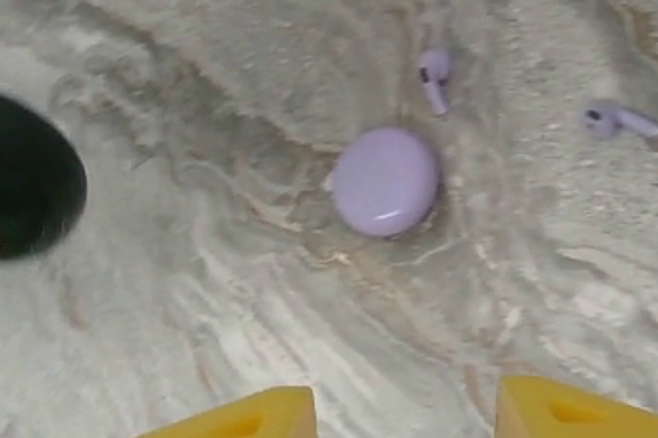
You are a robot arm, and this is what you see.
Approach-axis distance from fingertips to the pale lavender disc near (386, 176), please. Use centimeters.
Projected onto the approach axis, the distance from the fingertips to the pale lavender disc near (386, 176) comes to 22.0 cm.
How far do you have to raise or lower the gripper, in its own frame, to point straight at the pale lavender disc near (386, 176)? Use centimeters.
For the arm to point straight at the pale lavender disc near (386, 176), its up/down shift in gripper coordinates is 9.2 cm down.
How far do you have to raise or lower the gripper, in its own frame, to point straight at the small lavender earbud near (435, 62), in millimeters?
The up/down move of the end effector in its own frame that lines it up with the small lavender earbud near (435, 62) is 55 mm down.
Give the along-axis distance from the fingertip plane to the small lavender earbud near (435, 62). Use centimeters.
Along where the gripper points, the separation between its tips and the small lavender earbud near (435, 62) is 26.4 cm.
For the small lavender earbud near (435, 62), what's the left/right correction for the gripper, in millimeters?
The lateral offset of the small lavender earbud near (435, 62) from the gripper fingertips is 16 mm right.
